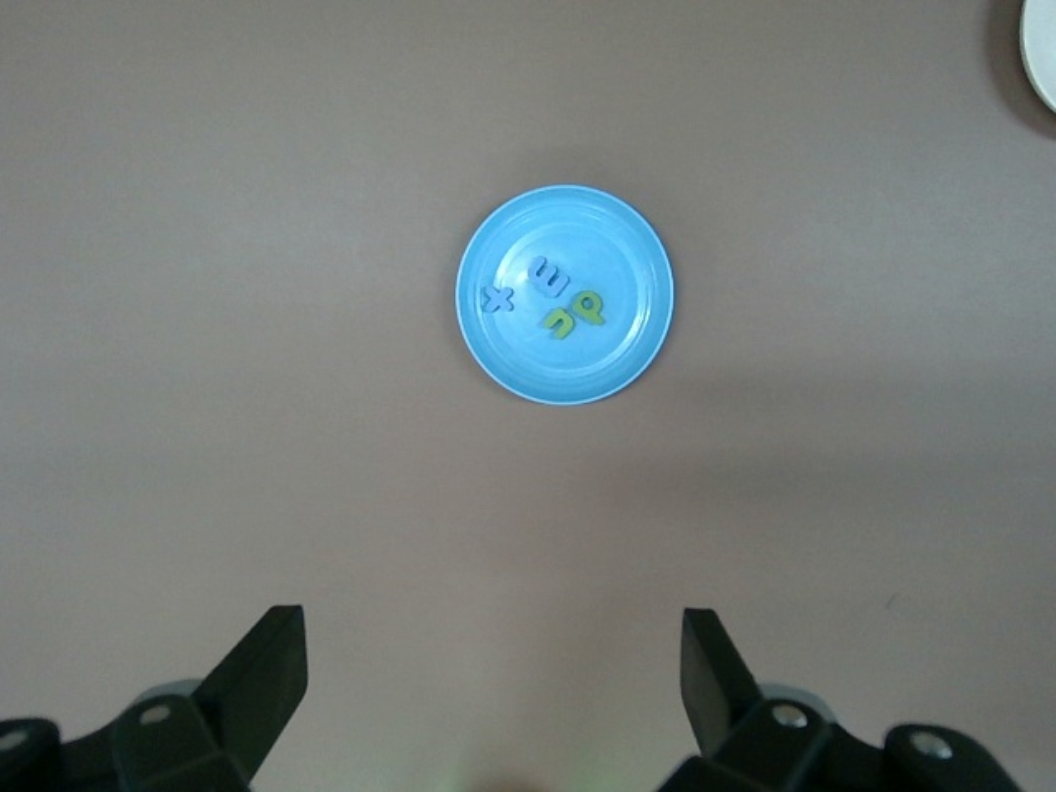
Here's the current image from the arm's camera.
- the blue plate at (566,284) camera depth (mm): 602
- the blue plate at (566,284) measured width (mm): 199
